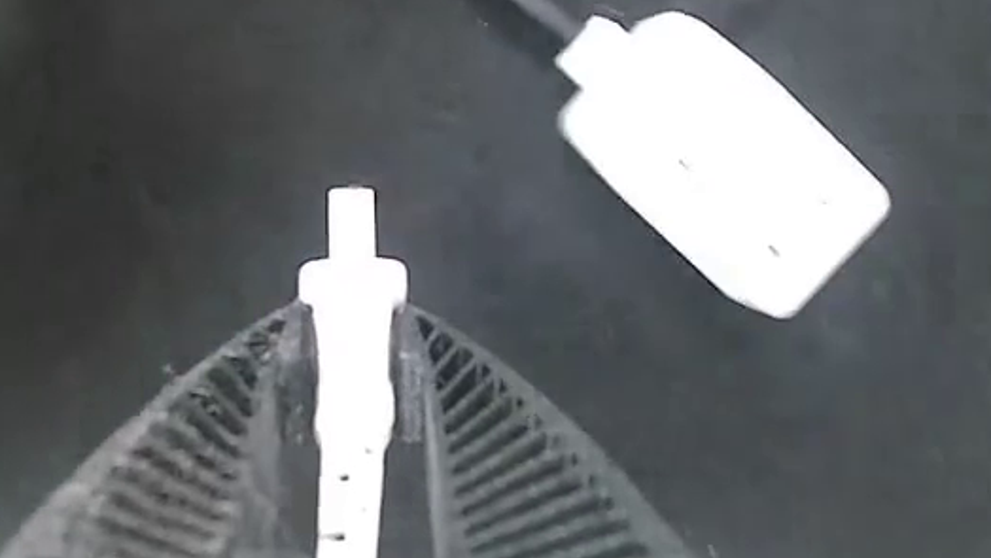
Q: From where this photo was taken, how far away is the white outlet socket in cm? No need to be exact. Return JSON.
A: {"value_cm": 15}
Q: What's the white outlet socket's width in cm? No need to be exact. Return JSON.
A: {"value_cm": 3}
Q: how long is the thing, the white outlet socket
(in cm) No need to be exact. Return JSON.
A: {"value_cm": 6}
Q: What distance is there between the white outlet socket near (725, 157) and the white two-prong plug near (345, 405) in cm? No need to be exact. Return JSON.
A: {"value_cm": 8}
